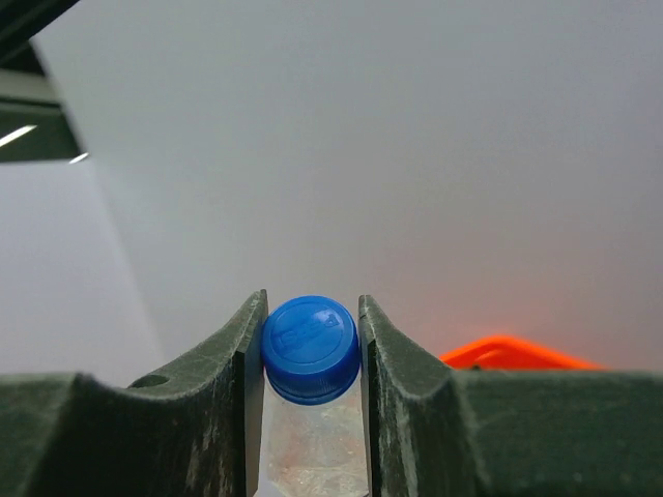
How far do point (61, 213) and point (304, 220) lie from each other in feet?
1.722

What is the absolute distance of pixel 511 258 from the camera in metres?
0.653

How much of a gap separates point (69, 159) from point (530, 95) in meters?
0.939

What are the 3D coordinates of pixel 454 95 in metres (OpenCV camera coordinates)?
(0.170, -0.222, 0.575)

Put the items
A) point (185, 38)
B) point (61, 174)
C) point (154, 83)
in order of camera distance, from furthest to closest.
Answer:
point (61, 174) → point (154, 83) → point (185, 38)

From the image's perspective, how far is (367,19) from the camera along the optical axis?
582 millimetres

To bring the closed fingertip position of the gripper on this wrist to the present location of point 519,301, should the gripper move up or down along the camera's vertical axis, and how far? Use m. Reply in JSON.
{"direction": "down", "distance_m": 0.064}

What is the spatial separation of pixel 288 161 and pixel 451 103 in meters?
0.289

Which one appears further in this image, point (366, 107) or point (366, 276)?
point (366, 276)

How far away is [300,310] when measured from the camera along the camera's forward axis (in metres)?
0.136

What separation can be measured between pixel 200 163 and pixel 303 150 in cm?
21.8

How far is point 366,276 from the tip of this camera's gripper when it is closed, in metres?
0.600

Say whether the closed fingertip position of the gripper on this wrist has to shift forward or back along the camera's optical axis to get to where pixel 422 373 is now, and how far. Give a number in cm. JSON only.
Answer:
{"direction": "back", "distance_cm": 7.1}

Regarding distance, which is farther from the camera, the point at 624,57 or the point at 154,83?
the point at 154,83

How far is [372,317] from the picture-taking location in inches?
4.64

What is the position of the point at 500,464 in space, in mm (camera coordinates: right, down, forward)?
(14, 18, 34)

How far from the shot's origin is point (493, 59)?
1.755 feet

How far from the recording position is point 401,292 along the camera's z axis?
733 millimetres

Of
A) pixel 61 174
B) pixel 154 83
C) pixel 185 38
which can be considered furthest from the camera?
pixel 61 174

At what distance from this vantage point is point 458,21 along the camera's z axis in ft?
1.752

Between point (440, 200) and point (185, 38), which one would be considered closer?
point (440, 200)

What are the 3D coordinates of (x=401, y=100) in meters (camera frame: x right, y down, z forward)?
(0.100, -0.226, 0.607)

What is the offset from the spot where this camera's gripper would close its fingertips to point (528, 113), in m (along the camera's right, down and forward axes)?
(0.270, -0.208, 0.399)

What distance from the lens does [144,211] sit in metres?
0.869

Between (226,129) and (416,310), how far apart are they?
475 mm

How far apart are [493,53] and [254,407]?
570mm

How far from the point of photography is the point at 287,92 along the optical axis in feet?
2.195
